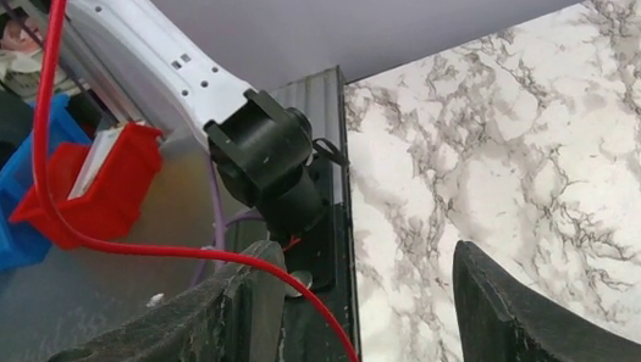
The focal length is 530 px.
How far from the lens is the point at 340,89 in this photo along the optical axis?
74.2cm

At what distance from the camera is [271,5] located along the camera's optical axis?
719 millimetres

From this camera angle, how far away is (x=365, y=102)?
68.8cm

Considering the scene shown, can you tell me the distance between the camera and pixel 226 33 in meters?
0.75

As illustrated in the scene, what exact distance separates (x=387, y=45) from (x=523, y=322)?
2.312ft

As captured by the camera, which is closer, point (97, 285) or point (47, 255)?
point (97, 285)

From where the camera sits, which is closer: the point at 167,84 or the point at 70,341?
the point at 167,84

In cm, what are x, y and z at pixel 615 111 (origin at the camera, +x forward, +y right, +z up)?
(49.4, 29.3, 7.0)

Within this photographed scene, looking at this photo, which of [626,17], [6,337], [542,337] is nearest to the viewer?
[542,337]

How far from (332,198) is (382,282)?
0.13m

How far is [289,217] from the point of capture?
1.726ft

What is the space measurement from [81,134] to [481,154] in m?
0.59

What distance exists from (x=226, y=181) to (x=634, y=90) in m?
0.41

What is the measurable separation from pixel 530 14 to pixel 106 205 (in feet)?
1.99

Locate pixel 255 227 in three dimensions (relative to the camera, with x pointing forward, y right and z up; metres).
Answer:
(0.600, -0.070, -0.051)

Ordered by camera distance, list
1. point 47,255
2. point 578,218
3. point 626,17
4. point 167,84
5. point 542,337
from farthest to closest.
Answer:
point 47,255 → point 626,17 → point 167,84 → point 578,218 → point 542,337

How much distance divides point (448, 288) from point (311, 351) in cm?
12.8

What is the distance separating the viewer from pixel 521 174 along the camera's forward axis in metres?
0.49

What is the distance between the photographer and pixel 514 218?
0.46 metres

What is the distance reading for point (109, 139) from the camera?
792mm

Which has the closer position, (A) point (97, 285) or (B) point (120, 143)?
(A) point (97, 285)

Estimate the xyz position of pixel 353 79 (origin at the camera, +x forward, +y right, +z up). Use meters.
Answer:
(0.768, 0.049, 0.147)

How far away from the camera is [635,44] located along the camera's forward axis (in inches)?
21.66
